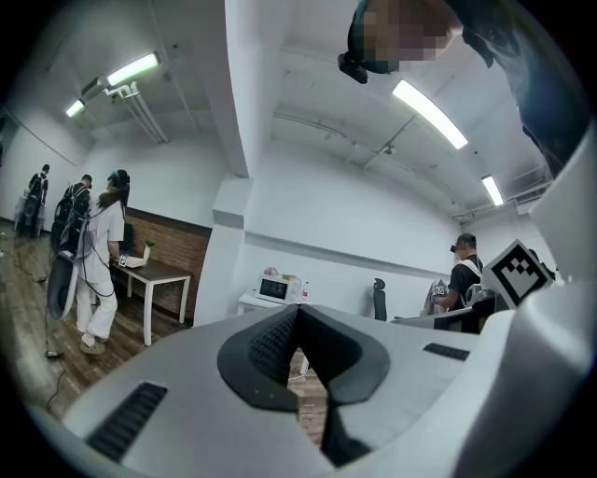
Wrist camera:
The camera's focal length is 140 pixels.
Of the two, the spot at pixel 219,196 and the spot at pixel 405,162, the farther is the spot at pixel 405,162.
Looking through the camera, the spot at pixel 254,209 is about 6.0 feet away.
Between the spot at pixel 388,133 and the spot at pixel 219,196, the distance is 8.6 feet.
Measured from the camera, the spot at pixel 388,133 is 5.4 feet away.
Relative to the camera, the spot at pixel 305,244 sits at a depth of 6.1 feet.
